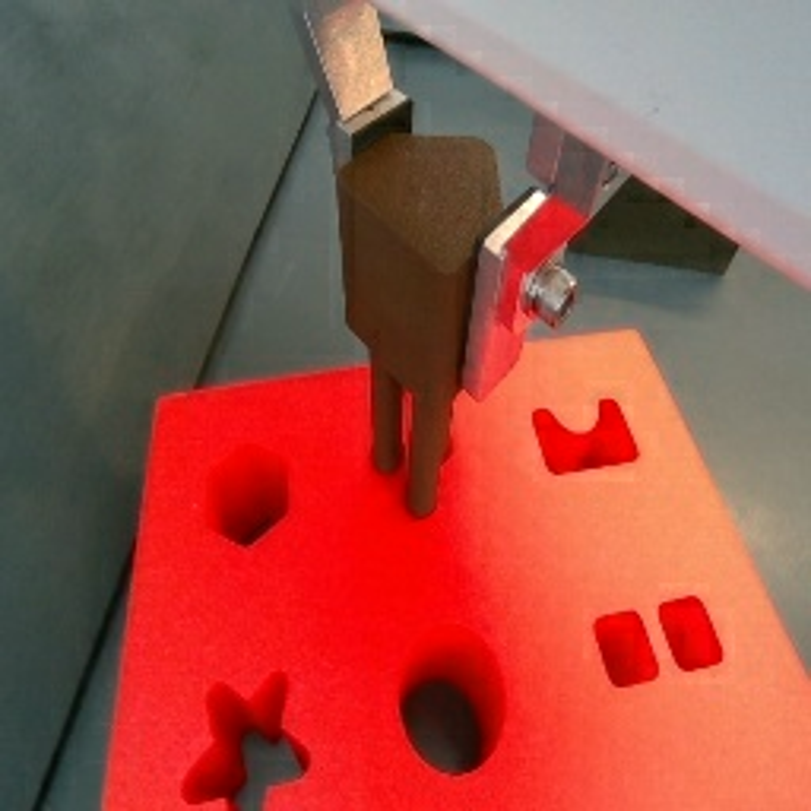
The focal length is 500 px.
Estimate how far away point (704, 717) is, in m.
0.161
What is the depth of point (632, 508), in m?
0.197
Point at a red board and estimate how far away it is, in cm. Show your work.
Pixel: (606, 622)
Edge pixels: (137, 571), (755, 571)
Apparent span = 755 - 137 = 618 px
Physical span ≈ 23.0 cm
Depth = focal length · physical span / apparent span = 500 · 23.0 / 618 = 18.6 cm
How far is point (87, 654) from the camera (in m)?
0.206
